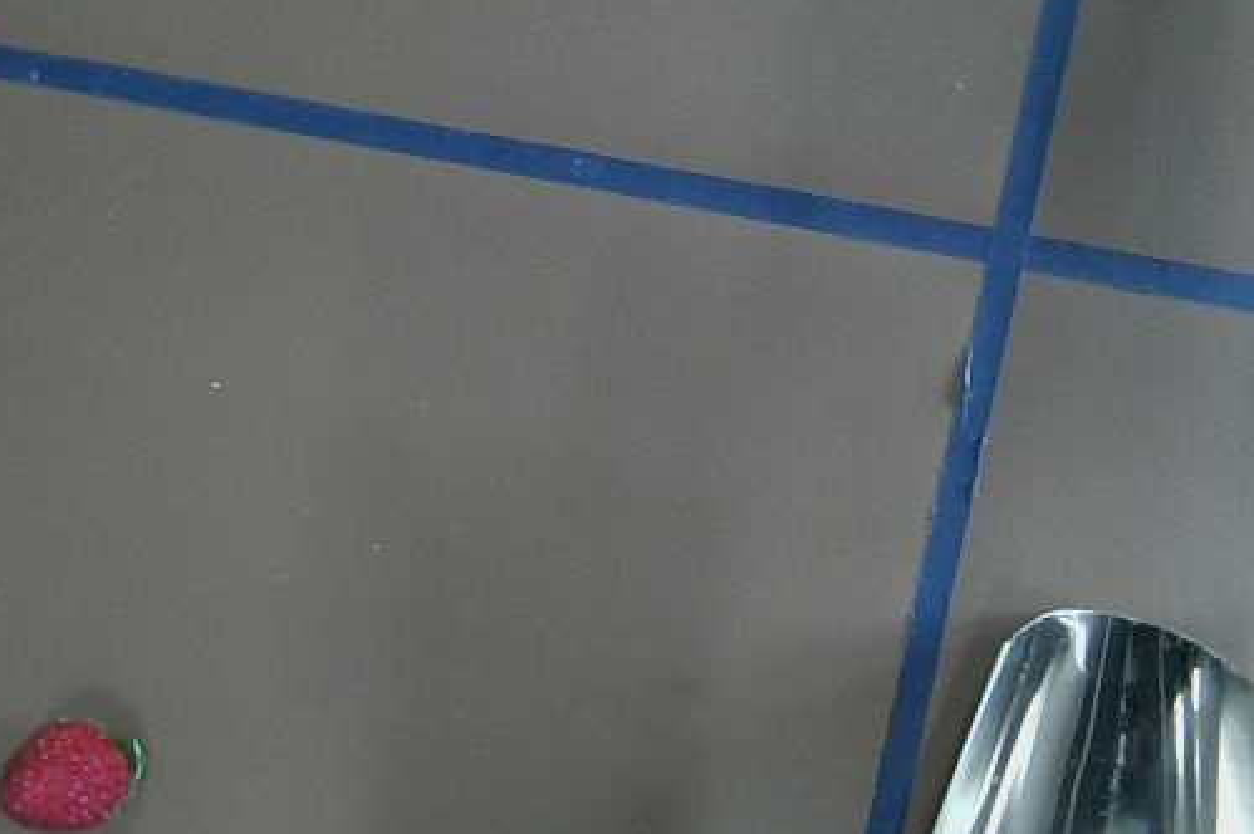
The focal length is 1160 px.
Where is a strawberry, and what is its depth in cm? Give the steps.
Position in the image: (69, 777)
Edges: (71, 722), (71, 830)
Span in the image = 830 - 722 = 108 px
Real span ~ 2.9 cm
Depth = focal length * real span / span in the image = 1160 * 2.9 / 108 = 31.1 cm
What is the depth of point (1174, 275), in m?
0.319
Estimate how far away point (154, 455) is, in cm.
33.8
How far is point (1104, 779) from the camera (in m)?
0.305
